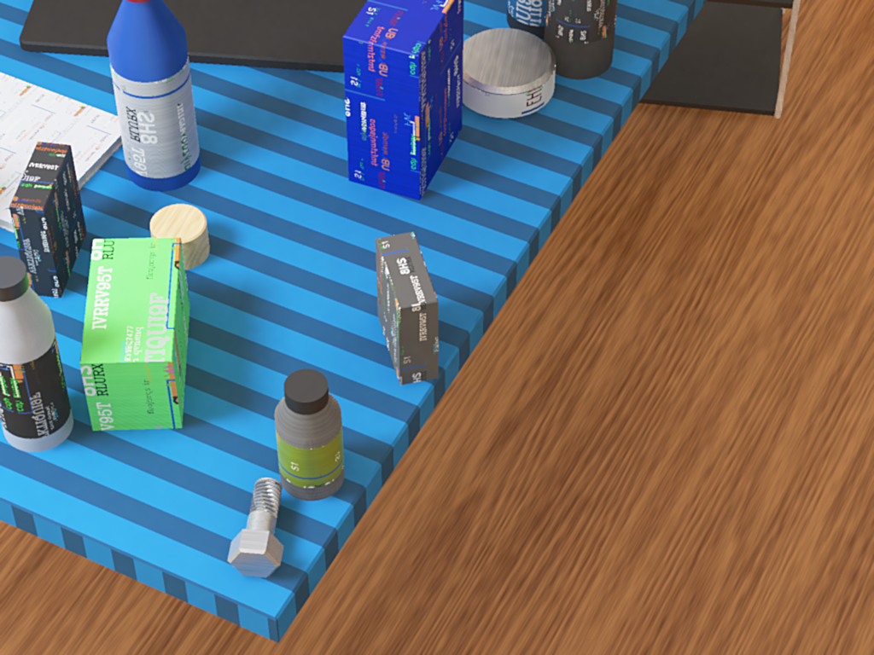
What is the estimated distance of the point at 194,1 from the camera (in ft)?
5.76

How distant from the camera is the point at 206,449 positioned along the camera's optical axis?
1429 mm

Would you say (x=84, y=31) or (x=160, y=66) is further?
(x=84, y=31)

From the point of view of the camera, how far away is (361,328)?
1.51 m

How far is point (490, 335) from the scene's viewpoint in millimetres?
2693

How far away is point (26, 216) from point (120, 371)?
157 millimetres

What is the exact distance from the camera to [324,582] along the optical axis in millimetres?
2418

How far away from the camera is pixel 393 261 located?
1.44 meters

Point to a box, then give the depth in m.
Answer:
(136,334), 1.403 m

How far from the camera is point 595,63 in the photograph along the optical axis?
5.558 feet

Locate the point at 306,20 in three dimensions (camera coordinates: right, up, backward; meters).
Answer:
(-0.113, 0.268, -1.739)

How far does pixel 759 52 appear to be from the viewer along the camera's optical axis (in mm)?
3080

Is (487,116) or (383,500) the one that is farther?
(383,500)

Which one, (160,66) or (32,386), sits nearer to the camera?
(32,386)

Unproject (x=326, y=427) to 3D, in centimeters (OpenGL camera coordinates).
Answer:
(-7.5, -6.8, -135.0)

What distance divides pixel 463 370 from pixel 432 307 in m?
1.24

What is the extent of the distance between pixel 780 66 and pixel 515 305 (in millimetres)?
659

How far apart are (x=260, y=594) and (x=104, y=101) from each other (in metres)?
0.53
